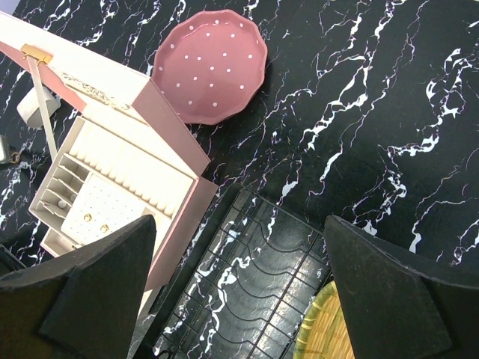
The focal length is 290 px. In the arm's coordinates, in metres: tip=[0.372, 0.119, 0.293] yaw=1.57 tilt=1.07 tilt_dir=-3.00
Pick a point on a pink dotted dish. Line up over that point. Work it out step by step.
Pink dotted dish: at (210, 61)
Where the gripper would land: (291, 231)
Error right in the picture ≈ -0.120 m
Error up in the picture ≈ 0.275 m
Picture right, in the arm's axes = (cos(yaw), sin(yaw)) = (cos(1.57), sin(1.57)) = (0.001, 1.000)
Picture up, in the arm's axes = (-sin(yaw), cos(yaw)) = (-1.000, 0.001)
Move = error right · picture right + error up · picture up = -0.120 · (0.001, 1.000) + 0.275 · (-1.000, 0.001) = (-0.275, -0.120) m
New position = tip + move = (0.372, 0.119) + (-0.275, -0.120) = (0.097, -0.001) m
Length of the move = √((-0.275)² + (-0.120)²) = 0.300 m
Lined up already (within 0.02 m)? 0.300 ≥ 0.02, so no
